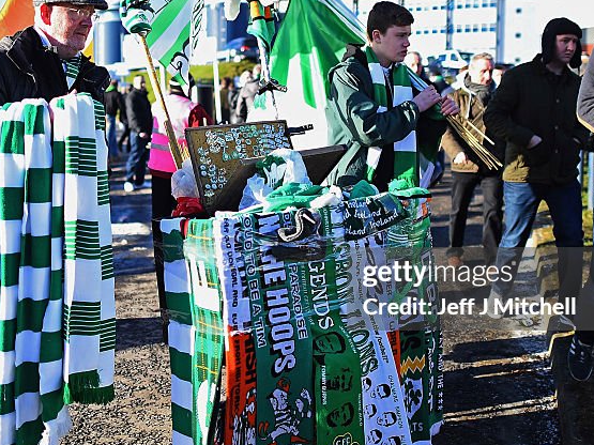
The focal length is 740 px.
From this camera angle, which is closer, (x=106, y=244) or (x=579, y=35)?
(x=106, y=244)

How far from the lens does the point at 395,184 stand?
3581mm

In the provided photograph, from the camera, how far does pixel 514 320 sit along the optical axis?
232 inches

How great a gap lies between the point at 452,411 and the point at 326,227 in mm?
1834

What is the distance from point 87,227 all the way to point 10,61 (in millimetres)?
807

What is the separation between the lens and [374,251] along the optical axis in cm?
318

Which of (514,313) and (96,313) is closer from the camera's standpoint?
(96,313)

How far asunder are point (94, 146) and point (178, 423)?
116 centimetres

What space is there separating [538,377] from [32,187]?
3.32m

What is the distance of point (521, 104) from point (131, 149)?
1037cm

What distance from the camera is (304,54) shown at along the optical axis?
4757mm

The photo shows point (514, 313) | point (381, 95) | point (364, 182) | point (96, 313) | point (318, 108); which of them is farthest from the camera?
point (514, 313)

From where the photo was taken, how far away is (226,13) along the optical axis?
421 centimetres

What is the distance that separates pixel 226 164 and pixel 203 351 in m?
0.80

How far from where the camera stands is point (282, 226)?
2849 millimetres

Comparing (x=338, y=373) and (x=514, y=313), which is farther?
(x=514, y=313)

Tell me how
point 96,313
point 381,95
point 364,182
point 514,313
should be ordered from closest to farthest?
point 96,313 → point 364,182 → point 381,95 → point 514,313

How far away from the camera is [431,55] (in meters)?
18.2

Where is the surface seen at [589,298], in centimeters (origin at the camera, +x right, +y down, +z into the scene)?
(164, 42, 435)

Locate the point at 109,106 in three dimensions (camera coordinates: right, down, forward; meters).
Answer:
(-4.14, -2.56, 15.91)

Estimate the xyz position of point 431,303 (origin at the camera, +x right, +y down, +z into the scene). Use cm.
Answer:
(63, 38, 359)

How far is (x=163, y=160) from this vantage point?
16.0 ft

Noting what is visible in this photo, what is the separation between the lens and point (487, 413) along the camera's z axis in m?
4.25
